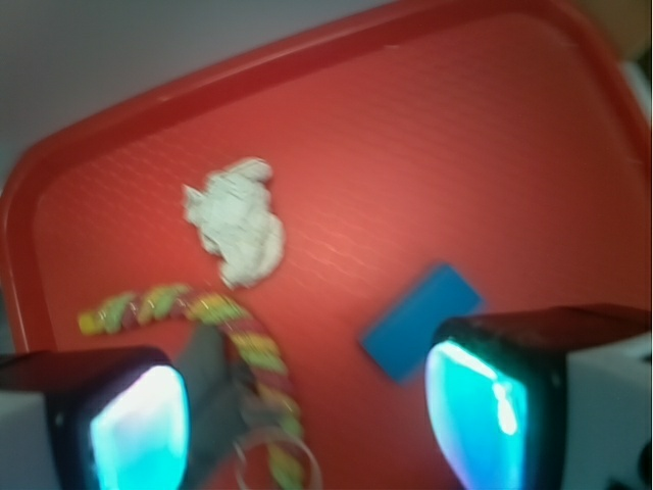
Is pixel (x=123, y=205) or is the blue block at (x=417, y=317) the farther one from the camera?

Pixel (x=123, y=205)

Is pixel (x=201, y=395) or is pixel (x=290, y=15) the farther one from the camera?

Pixel (x=290, y=15)

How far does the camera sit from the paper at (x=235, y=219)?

Approximately 7.0 inches

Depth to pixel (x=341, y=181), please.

Approximately 7.5 inches

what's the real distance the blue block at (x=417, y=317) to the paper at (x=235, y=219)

Approximately 4.2 inches

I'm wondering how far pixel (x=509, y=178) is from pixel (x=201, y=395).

Approximately 7.9 inches

